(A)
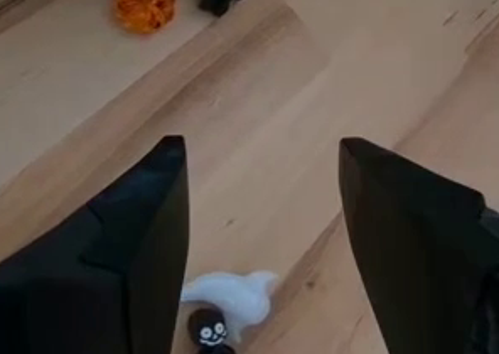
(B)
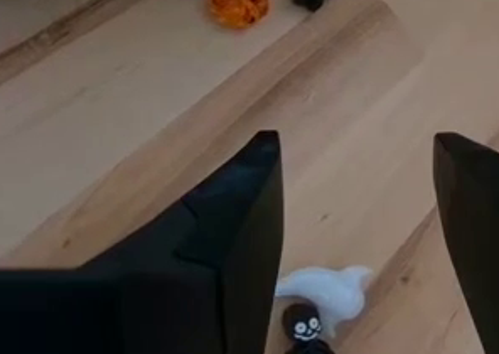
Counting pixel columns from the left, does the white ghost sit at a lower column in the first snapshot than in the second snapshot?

Yes

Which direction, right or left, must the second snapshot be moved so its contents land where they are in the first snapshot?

Left

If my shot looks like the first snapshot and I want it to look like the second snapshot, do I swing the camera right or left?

Left

